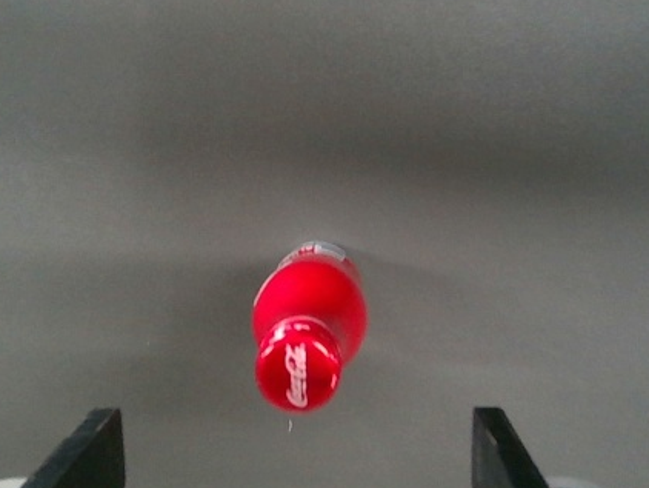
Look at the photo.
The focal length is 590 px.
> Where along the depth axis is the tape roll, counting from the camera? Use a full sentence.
I can't find the tape roll in this picture.
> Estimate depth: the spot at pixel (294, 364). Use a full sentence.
The distance between the camera and the spot at pixel (294, 364) comes out to 7.9 in.
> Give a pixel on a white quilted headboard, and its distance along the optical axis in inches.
This image doesn't seem to have a white quilted headboard in it.
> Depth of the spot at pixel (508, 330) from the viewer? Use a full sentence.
The distance from the camera to the spot at pixel (508, 330) is 14.8 in.
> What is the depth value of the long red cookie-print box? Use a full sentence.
I'd need a view that shows the long red cookie-print box, and this one doesn't.
